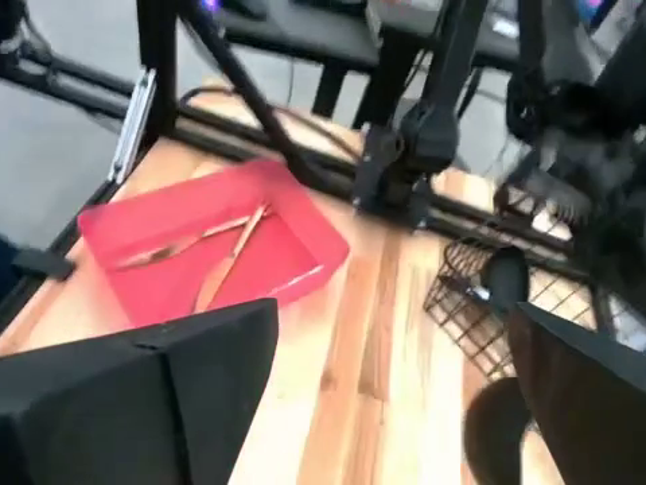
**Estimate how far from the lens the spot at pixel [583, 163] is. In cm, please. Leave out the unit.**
24.1

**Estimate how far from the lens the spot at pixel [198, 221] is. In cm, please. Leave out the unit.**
58.1

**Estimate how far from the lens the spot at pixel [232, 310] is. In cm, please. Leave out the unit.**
9.3

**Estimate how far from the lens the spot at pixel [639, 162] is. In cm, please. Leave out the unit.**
25.1

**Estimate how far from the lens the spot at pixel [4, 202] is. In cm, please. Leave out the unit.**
154.4

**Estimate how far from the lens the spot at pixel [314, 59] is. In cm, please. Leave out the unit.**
84.1

